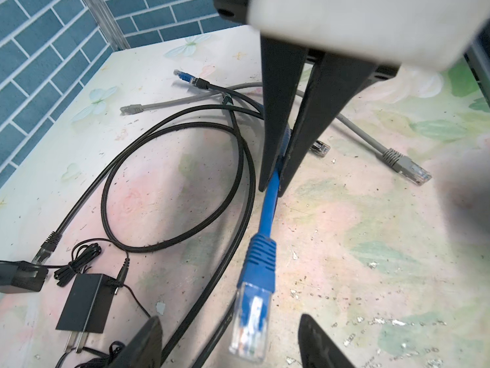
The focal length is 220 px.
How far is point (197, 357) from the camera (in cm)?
18.7
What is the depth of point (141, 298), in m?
0.227
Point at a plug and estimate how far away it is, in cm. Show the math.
Position in the image: (88, 302)
Edges: (64, 305), (106, 321)
Apparent size = √((106 − 64)² + (321 − 305)²) = 45 px
True size ≈ 4.3 cm
Distance from the camera = focal length × true size / apparent size = 220 × 4.3 / 45 = 21.0 cm
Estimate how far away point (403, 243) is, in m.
0.190
